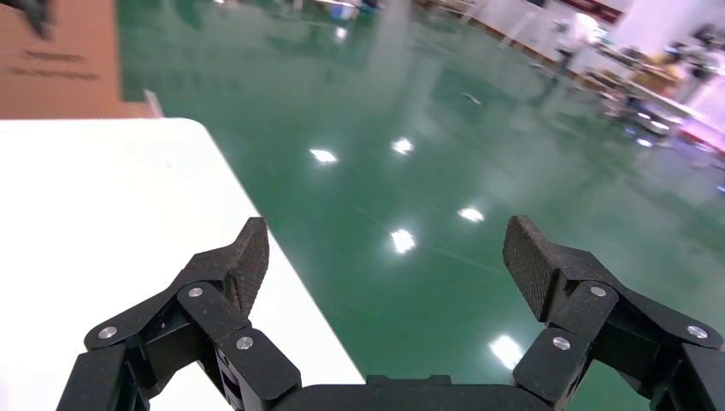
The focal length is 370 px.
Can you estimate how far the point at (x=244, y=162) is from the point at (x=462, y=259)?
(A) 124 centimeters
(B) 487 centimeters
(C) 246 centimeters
A
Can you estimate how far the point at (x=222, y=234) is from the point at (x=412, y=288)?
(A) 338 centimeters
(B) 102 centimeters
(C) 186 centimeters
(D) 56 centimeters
B
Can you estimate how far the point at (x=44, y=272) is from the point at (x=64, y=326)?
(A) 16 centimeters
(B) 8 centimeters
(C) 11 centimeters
C
